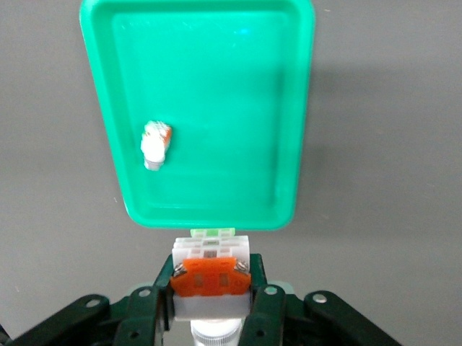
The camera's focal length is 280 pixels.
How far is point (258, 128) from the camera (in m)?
0.400
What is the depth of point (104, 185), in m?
0.461
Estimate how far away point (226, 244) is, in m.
0.141
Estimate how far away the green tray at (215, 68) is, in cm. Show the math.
True span ≈ 26.7 cm
Opposite edges: (102, 114), (304, 114)
Span in pixels = 304 - 102 = 202 px
Distance = focal length · true span / span in pixels = 280 · 26.7 / 202 = 37.0 cm
